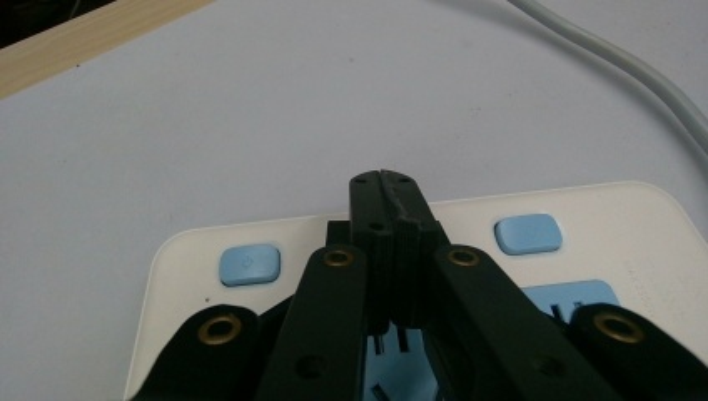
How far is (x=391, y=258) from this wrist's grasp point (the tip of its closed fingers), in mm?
35

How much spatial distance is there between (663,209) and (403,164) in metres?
0.091

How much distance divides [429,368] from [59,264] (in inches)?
5.93

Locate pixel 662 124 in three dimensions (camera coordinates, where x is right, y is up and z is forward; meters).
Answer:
(0.138, 0.034, 0.162)

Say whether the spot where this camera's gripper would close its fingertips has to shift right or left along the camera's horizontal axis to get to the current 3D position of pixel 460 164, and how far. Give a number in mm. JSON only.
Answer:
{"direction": "right", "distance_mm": 36}

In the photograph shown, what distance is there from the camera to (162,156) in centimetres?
17.2

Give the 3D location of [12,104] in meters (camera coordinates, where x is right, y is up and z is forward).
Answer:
(-0.189, 0.053, 0.199)

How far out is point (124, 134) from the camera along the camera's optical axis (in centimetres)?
18.1

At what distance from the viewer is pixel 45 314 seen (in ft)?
0.446

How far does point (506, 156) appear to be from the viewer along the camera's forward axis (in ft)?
0.521

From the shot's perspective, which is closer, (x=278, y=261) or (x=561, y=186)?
(x=278, y=261)

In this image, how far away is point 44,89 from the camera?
0.668 feet

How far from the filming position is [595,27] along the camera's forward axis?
0.198 m

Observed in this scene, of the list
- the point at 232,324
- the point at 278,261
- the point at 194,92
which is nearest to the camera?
the point at 232,324

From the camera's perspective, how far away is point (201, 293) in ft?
0.349

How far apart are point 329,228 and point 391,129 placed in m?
0.091

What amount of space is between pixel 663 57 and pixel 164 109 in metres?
0.258

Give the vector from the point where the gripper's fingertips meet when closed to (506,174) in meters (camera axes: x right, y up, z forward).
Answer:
(0.055, 0.019, 0.040)

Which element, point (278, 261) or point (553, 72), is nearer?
point (278, 261)

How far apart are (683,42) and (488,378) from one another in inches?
9.08

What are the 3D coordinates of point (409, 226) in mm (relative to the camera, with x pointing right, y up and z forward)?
(12, -6, 79)

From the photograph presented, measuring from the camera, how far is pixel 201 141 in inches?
6.91

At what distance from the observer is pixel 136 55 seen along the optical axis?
0.214 metres

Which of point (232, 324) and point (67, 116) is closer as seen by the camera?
point (232, 324)

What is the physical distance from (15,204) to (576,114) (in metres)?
0.261

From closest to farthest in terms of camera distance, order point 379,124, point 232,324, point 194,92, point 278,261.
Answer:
point 232,324
point 278,261
point 379,124
point 194,92

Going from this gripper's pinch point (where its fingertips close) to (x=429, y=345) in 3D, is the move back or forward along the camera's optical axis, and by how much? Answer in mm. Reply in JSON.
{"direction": "back", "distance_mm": 34}
